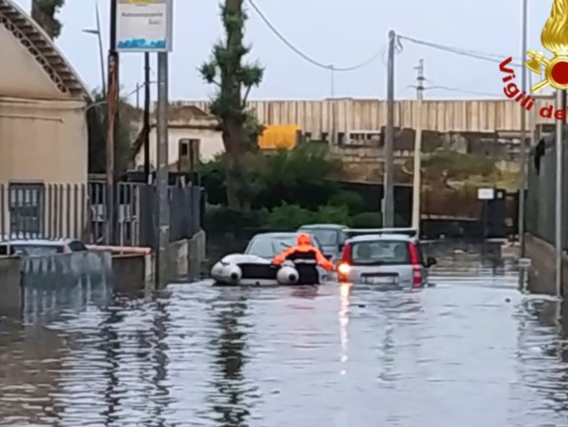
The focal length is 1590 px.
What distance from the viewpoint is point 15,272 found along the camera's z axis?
25.4 meters

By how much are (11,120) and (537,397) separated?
31885 millimetres

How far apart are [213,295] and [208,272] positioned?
1298cm

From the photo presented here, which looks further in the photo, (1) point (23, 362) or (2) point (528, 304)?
(2) point (528, 304)

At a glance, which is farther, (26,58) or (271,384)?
(26,58)

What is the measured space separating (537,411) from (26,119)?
109 feet

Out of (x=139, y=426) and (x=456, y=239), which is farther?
(x=456, y=239)

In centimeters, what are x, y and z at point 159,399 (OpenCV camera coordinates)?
(-115, 172, 1474)

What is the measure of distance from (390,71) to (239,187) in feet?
34.9

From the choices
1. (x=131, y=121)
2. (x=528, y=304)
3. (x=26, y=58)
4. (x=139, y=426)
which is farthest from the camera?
(x=131, y=121)

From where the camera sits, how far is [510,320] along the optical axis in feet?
79.3

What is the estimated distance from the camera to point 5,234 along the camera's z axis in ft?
105

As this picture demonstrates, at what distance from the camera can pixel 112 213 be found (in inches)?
1480

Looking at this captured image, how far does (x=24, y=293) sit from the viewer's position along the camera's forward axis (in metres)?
26.0

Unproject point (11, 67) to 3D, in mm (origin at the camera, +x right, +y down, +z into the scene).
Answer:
(-7651, -4116, 44892)

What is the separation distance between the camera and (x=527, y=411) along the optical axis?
45.9ft

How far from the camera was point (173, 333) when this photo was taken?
21863mm

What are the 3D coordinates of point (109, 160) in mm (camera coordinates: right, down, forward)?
(-4497, -1364, 41120)

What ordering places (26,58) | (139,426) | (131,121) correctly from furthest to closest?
1. (131,121)
2. (26,58)
3. (139,426)

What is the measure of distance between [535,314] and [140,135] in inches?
1509

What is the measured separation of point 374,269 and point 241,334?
8508mm

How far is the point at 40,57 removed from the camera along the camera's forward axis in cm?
4570

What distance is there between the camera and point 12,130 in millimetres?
44950
